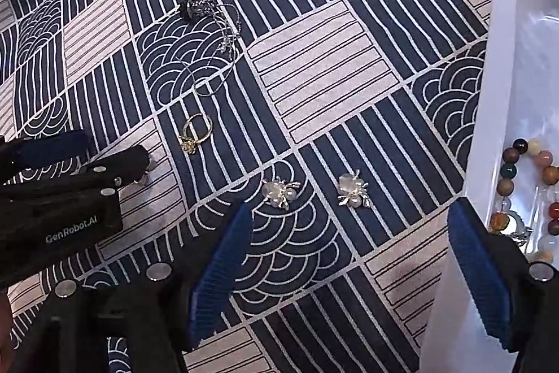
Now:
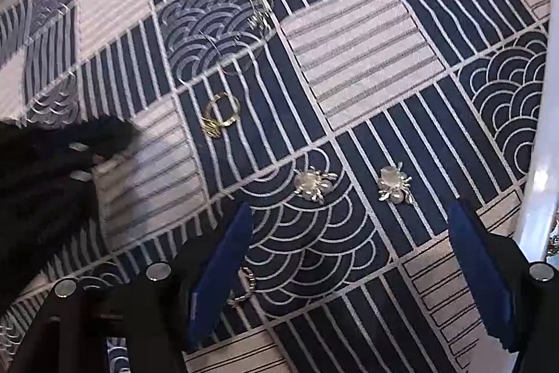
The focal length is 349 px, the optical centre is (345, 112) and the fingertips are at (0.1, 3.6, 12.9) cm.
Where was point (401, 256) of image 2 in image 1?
[362, 256]
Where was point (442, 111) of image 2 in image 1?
[396, 121]
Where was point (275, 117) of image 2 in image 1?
[244, 133]
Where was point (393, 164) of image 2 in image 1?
[351, 171]
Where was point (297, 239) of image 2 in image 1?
[268, 243]
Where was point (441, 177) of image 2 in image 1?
[397, 182]
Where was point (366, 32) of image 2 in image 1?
[325, 51]
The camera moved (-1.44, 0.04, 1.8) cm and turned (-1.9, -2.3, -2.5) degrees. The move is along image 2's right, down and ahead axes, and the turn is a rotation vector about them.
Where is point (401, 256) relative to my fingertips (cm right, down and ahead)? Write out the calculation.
Same point in image 1: (362, 256)
Lens distortion: too large to triangulate
Estimated depth ≈ 16.2 cm
Right of the camera ≈ 2.8 cm
Down from the camera ≈ 7.2 cm
From the fingertips = (right, down, depth) − fingertips = (2.8, 7.2, 16.2) − (0.1, 3.6, 12.9) = (2.7, 3.6, 3.3) cm
Would closing now pinch that exact spot? no
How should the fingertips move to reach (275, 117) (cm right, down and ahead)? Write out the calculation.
Same point in image 1: (244, 133)
Lens distortion: too large to triangulate
Estimated depth ≈ 18.7 cm
Right of the camera = (x − centre x) × depth / focal length = (275 − 345) × 18.7 / 349 = -3.8 cm
Down from the camera = (y − centre y) × depth / focal length = (117 − 112) × 18.7 / 349 = 0.3 cm
From the fingertips = (right, down, depth) − fingertips = (-3.8, 0.3, 18.7) − (0.1, 3.6, 12.9) = (-3.9, -3.3, 5.8) cm
Would closing now pinch that exact spot? no
